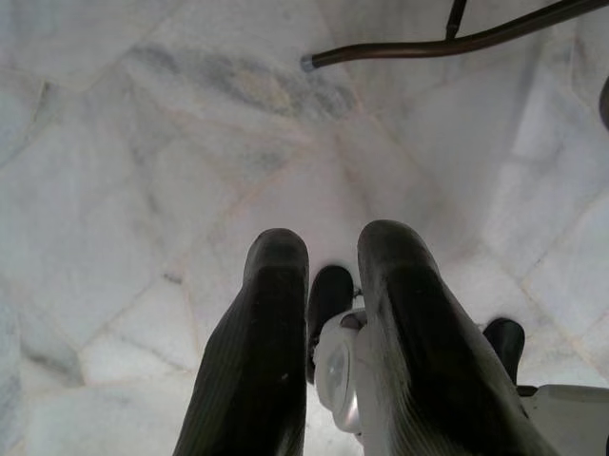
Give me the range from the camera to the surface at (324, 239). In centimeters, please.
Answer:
65.2 cm
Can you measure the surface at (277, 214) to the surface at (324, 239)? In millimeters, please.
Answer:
91 mm
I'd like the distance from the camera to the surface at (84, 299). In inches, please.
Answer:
25.5 in
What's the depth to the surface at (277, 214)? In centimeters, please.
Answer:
65.1 cm
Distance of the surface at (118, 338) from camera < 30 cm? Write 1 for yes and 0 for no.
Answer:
0
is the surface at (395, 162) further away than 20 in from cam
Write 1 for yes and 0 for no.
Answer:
1
